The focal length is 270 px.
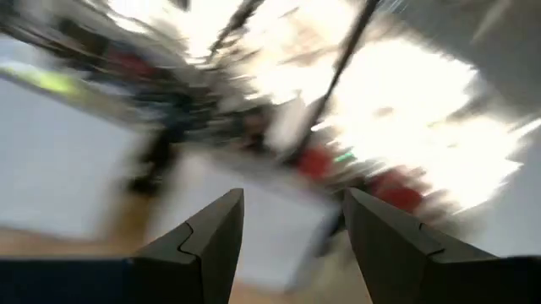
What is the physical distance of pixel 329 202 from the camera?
0.511 metres

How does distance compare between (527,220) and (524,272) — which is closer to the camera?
(524,272)

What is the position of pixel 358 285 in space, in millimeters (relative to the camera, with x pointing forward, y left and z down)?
(582, -185, 280)

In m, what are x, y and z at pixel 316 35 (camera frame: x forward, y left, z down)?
(1.204, -0.194, -0.528)

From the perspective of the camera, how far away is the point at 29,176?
445mm

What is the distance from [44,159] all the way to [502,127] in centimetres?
199.0

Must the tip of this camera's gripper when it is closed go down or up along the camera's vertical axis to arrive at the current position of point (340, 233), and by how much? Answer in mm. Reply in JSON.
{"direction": "down", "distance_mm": 136}

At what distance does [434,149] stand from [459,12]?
74.7cm

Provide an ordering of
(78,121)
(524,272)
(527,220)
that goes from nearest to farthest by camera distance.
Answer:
(524,272), (78,121), (527,220)

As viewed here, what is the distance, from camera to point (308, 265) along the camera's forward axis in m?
0.533

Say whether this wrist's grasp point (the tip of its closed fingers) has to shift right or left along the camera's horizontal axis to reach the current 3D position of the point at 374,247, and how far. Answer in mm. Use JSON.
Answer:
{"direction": "right", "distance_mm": 20}

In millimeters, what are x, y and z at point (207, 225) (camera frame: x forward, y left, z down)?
(73, 17, 19)

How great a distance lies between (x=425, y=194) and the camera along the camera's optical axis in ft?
4.673

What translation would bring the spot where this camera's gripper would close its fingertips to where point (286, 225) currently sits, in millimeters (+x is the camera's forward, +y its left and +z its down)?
(392, -16, 110)

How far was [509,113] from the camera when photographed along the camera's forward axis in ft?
5.003

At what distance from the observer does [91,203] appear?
470mm

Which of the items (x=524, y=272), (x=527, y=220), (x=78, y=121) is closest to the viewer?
(x=524, y=272)

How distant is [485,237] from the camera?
1390 mm

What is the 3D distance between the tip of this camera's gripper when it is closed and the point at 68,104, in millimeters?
486

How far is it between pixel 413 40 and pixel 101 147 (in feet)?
5.059

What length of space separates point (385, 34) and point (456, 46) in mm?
422

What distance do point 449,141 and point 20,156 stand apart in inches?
68.06

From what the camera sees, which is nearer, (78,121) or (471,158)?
(78,121)

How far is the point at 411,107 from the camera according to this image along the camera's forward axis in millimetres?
1450

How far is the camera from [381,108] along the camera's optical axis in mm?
1410

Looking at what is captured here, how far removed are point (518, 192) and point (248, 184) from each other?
1.652 meters

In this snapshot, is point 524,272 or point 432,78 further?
point 432,78
